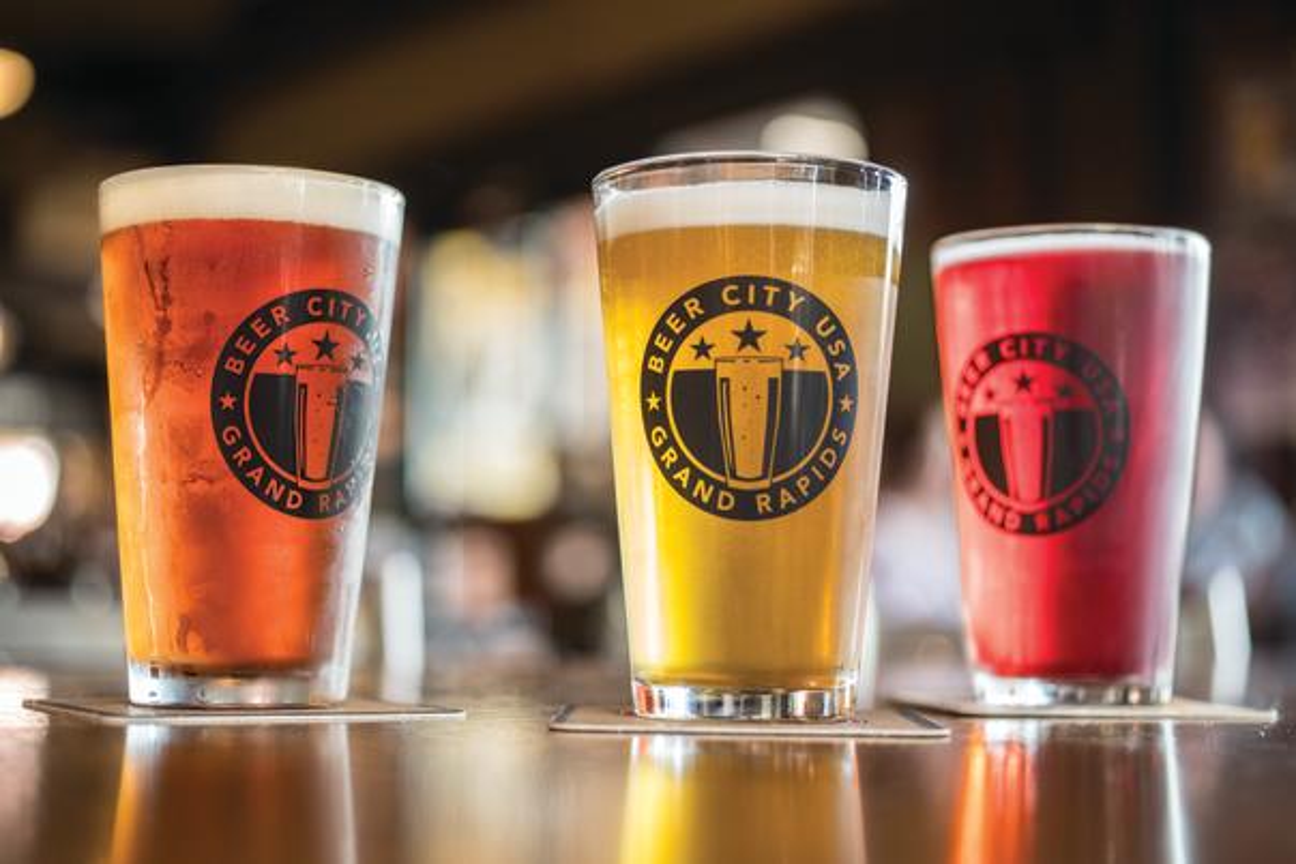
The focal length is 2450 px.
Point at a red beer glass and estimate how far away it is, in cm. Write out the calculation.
Position in the image: (1073, 449)
Opposite edges: (1069, 226), (1073, 702)
Size in the image = sqrt((1073 - 1069)**2 + (702 - 226)**2) = 476 px
Real size ~ 14.7 cm
Distance = focal length * real size / size in the image = 2450 * 14.7 / 476 = 75.7 cm
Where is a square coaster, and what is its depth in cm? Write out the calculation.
Position in the image: (234, 714)
Opposite edges: (24, 706), (462, 714)
Size in the image = sqrt((462 - 24)**2 + (714 - 706)**2) = 438 px
Real size ~ 11.9 cm
Distance = focal length * real size / size in the image = 2450 * 11.9 / 438 = 66.6 cm
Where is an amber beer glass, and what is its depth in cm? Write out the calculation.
Position in the image: (745, 419)
Opposite edges: (741, 714), (749, 153)
Size in the image = sqrt((749 - 741)**2 + (714 - 153)**2) = 561 px
Real size ~ 15.3 cm
Distance = focal length * real size / size in the image = 2450 * 15.3 / 561 = 66.8 cm
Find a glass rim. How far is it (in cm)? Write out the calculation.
Position in the image: (747, 159)
Opposite edges: (595, 174), (904, 176)
Size in the image = sqrt((904 - 595)**2 + (176 - 174)**2) = 309 px
Real size ~ 8.6 cm
Distance = focal length * real size / size in the image = 2450 * 8.6 / 309 = 68.2 cm
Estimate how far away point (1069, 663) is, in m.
0.750
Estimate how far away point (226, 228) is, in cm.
68.7
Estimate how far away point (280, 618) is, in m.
0.681
